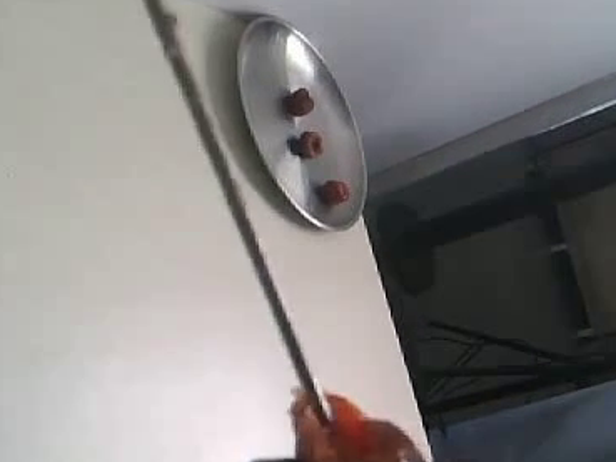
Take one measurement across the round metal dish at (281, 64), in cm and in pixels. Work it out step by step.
Actual span ≈ 20.7 cm
Edges: (259, 18), (343, 228)
Span in pixels = √((343 - 259)² + (228 - 18)²) = 226 px
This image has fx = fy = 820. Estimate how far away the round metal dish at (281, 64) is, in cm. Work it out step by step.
Distance from the camera = focal length × actual span / span in pixels = 820 × 20.7 / 226 = 75.1 cm
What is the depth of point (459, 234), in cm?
277.6
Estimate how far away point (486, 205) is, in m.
2.717
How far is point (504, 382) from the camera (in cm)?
246.2
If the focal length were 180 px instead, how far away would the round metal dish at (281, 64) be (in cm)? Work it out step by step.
Distance from the camera = focal length × actual span / span in pixels = 180 × 20.7 / 226 = 16.5 cm
